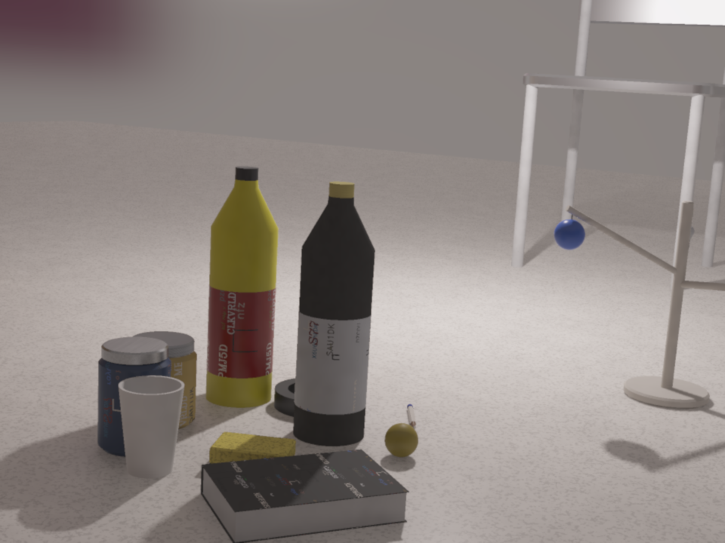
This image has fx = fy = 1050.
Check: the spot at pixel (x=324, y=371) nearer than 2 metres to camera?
Yep
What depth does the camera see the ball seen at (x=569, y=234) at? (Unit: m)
I'd estimate 1.44 metres.
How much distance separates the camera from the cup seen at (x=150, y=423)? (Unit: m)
Close to 1.11 metres.
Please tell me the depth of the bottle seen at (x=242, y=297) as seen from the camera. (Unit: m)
It's roughly 1.35 metres from the lens.
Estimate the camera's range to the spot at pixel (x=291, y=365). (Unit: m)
1.59 metres.
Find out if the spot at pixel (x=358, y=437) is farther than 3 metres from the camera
Nope
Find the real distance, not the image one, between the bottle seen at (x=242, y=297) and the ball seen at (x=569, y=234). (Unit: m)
Somewhere around 0.46 metres.
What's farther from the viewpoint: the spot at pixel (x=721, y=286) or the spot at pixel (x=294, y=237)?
The spot at pixel (x=294, y=237) lies farther out.
